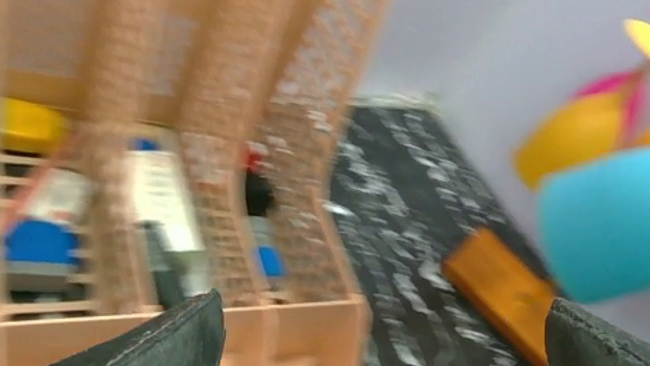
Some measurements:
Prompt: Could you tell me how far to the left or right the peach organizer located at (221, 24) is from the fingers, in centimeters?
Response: left by 14.0

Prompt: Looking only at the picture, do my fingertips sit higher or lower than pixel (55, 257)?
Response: Lower.

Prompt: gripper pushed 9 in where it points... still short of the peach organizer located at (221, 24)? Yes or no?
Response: Yes.

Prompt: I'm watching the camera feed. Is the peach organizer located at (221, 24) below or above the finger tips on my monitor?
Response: Above.

